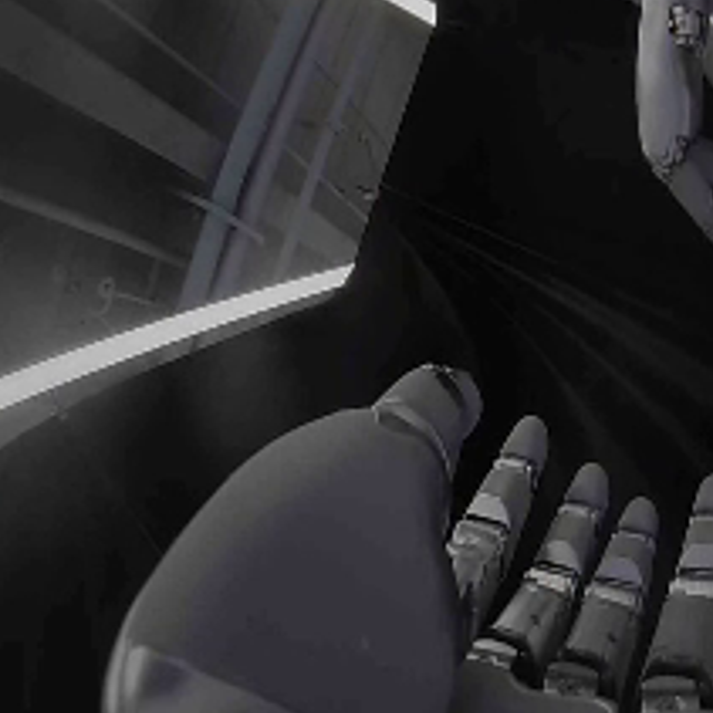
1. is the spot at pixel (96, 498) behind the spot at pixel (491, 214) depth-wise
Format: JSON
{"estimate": false}
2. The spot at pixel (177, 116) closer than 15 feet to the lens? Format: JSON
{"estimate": true}
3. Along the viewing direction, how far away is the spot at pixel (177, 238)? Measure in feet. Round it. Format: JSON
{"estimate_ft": 8}
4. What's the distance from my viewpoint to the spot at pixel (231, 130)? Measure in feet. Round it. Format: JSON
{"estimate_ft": 9}
